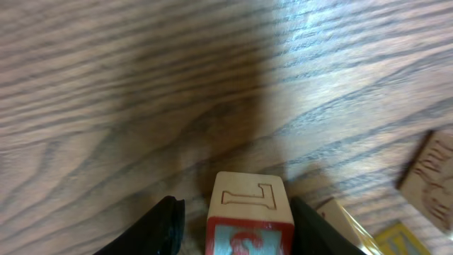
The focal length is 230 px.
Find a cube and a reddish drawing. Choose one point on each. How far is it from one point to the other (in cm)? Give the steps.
Cube: at (250, 222), depth ~ 7.6 cm
Reddish drawing: at (265, 200), depth ~ 8.6 cm
Difference in the image plane ~ 0.8 cm
Depth difference = 8.6 - 7.6 = 1.0 cm
Distance = sqrt(difference in the image plane**2 + depth difference**2) = sqrt(0.8**2 + 1.0**2) = 1.3 cm
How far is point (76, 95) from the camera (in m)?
0.100
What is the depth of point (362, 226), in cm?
10.9
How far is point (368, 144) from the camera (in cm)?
9.6
